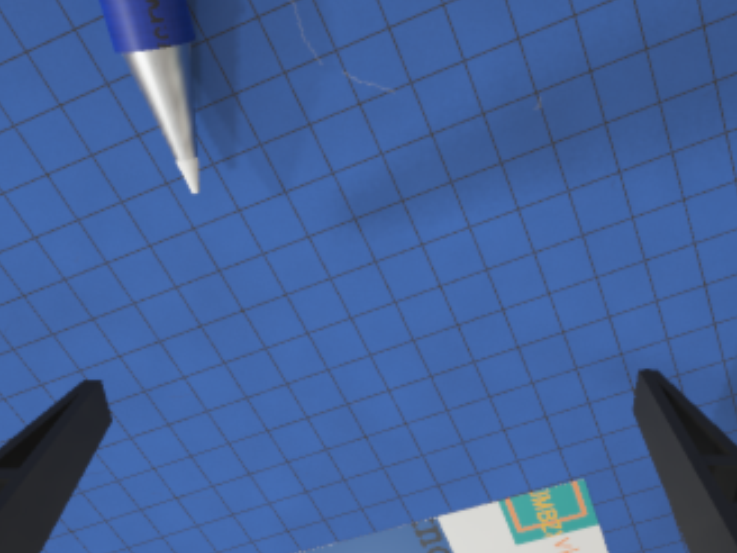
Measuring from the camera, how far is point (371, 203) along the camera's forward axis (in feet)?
0.539

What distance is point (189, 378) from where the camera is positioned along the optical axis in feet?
0.626

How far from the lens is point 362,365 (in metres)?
0.185

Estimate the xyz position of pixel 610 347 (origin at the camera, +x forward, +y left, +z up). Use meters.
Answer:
(0.178, -0.064, -0.019)

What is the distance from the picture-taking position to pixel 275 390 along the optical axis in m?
0.191

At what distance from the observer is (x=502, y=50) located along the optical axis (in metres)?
0.146

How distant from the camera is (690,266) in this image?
0.545 ft

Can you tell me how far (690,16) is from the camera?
14.0 cm

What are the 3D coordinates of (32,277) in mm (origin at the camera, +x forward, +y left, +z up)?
(179, 83, 0)

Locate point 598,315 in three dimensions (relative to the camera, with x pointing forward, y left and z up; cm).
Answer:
(17.4, -5.9, -1.0)

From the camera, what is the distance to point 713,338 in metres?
0.175

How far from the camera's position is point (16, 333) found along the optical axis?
18.8 centimetres
